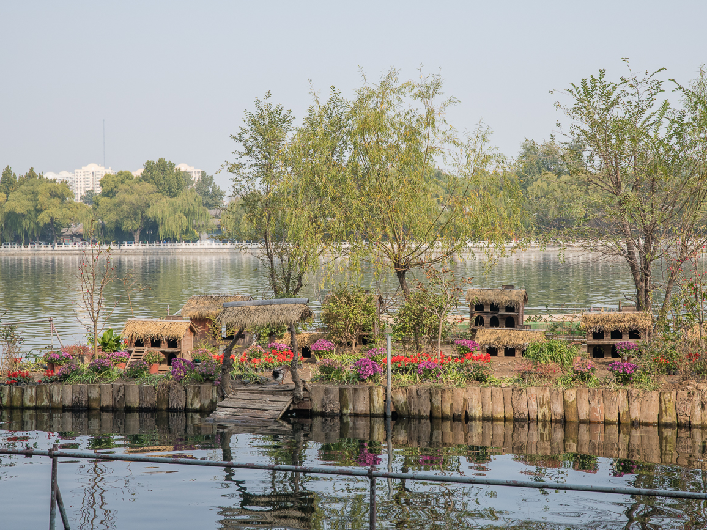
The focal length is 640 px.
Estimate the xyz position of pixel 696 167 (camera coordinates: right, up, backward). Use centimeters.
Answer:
(1063, 303, -1981)

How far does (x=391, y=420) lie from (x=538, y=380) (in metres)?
3.74

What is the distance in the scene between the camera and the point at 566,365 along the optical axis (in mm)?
16885

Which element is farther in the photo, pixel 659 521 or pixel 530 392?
pixel 530 392

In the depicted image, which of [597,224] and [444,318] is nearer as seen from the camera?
[444,318]

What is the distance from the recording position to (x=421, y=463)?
12.5 meters

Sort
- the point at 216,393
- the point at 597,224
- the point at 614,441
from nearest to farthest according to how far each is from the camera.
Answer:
the point at 614,441 < the point at 216,393 < the point at 597,224

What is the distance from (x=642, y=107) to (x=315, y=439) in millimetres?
15599

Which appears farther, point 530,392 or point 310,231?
point 310,231

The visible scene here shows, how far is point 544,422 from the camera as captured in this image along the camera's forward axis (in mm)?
14876

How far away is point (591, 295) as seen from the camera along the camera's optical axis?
44.1 meters

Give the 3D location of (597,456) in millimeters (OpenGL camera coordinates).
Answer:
(4809, -3789, -12644)

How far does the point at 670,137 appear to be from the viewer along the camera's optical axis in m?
20.6

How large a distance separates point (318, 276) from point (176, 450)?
52.7ft

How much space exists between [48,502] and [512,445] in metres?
8.93

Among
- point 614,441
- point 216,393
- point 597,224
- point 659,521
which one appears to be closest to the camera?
point 659,521

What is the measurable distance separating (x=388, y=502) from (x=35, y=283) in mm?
58650

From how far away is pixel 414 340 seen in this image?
19.8m

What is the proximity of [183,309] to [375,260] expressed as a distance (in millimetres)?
6621

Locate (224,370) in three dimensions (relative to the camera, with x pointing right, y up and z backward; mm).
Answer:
(-3222, -2621, -16088)

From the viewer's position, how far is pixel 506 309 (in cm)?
2225

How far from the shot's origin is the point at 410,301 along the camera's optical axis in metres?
19.5

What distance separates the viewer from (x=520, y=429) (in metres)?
14.6
